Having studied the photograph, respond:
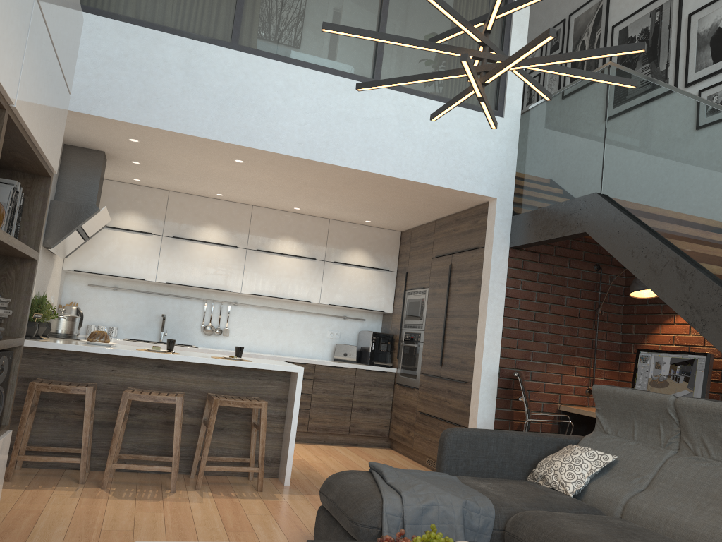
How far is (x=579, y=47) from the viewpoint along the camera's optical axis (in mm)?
6719

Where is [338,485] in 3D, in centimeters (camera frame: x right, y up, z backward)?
(-11, -104, -303)

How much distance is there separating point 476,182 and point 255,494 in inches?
116

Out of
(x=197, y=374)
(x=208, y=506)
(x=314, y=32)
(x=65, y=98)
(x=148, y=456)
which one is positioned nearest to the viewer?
(x=65, y=98)

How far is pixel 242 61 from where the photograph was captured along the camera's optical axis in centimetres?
462

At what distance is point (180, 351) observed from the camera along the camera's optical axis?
16.0ft

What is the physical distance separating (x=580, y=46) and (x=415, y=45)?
5218 millimetres

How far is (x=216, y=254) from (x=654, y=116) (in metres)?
4.30

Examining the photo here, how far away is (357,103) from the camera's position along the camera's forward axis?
4.89 meters

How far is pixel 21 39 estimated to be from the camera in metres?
1.97

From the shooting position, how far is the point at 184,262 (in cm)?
640

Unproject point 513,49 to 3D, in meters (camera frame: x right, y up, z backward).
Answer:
(1.32, 1.91, -5.40)

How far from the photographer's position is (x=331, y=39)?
16.1ft

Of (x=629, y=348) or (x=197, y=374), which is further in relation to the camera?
(x=629, y=348)

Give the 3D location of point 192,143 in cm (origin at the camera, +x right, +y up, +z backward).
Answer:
(-126, 95, -467)

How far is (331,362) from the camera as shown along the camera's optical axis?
6.53 m

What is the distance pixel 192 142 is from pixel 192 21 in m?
0.88

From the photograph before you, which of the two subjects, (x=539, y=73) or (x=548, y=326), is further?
(x=539, y=73)

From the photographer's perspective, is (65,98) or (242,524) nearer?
(65,98)

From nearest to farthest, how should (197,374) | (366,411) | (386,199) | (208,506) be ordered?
(208,506)
(197,374)
(386,199)
(366,411)

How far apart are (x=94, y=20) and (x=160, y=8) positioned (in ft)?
1.52

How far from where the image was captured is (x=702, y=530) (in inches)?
104

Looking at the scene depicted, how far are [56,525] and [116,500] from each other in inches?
21.6
